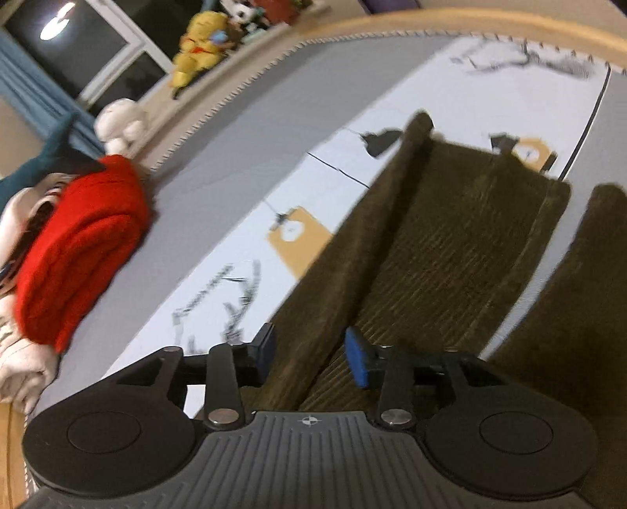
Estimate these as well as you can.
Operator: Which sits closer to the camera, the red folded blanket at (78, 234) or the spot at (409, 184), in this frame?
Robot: spot at (409, 184)
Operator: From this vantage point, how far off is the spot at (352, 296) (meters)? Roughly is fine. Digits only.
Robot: 0.24
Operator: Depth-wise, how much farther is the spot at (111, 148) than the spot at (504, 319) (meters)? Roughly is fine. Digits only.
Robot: 0.76
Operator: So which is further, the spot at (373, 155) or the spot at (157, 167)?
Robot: spot at (157, 167)
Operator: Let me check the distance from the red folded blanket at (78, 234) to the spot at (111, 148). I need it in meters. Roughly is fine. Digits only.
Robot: 0.63
